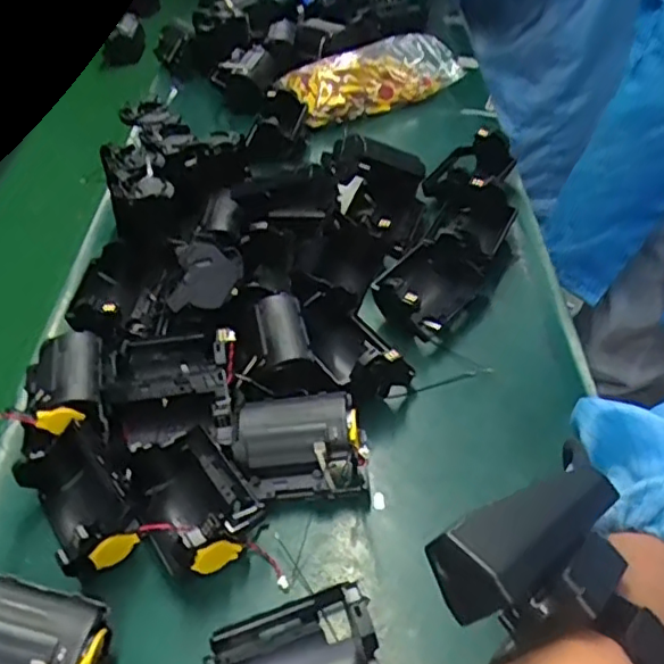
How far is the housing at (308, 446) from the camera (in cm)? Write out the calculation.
Opposite edges: (231, 448), (367, 448)
Real size: about 7.5 cm
Apparent size = 367 - 231 = 136 px
Focal length: about 690 px
Depth = focal length * real size / apparent size = 690 * 7.5 / 136 = 38.1 cm
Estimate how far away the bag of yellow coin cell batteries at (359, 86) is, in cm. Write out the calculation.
Opposite edges: (298, 101), (452, 53)
Real size: about 17.0 cm
Apparent size = sqrt((452 - 298)^2 + (101 - 53)^2) = 161 px
Depth = focal length * real size / apparent size = 690 * 17.0 / 161 = 72.9 cm
